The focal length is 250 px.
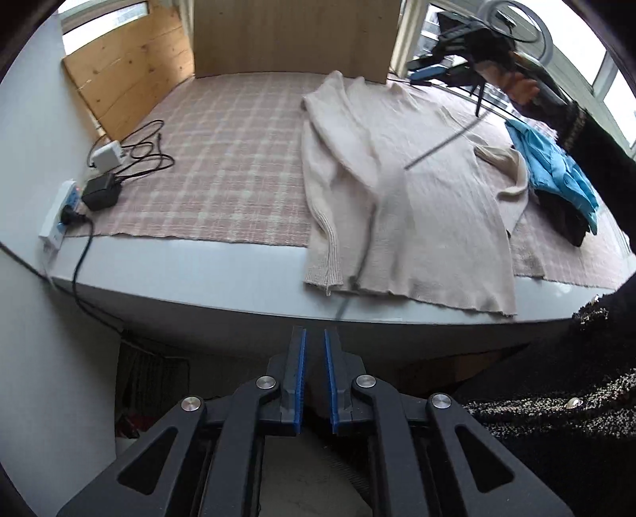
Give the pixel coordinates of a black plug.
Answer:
[99, 194]

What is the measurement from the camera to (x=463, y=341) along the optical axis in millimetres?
276

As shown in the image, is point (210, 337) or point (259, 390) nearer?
point (259, 390)

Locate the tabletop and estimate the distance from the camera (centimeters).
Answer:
(223, 259), 24.7 centimeters

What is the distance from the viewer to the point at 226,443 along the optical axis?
0.050m

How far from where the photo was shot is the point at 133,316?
28.5cm

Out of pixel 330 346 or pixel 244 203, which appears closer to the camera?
pixel 330 346

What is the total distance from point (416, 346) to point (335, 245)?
0.571 feet

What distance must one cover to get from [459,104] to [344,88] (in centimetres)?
33.7

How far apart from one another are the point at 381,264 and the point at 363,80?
506 millimetres

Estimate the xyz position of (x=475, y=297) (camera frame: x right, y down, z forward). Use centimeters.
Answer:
(18.7, 2.9, 23.8)

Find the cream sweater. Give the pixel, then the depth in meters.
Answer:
(402, 191), 0.295 meters

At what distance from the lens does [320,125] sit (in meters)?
0.346

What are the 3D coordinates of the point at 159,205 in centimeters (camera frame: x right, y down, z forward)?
(-20.4, -8.9, 27.2)

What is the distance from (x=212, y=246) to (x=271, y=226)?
6.9 centimetres

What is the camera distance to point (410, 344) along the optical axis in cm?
28.6

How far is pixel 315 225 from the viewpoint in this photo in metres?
0.268

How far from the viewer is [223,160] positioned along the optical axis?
0.309m

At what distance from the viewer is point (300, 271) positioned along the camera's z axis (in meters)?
0.246

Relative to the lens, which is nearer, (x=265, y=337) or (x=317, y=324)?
(x=317, y=324)
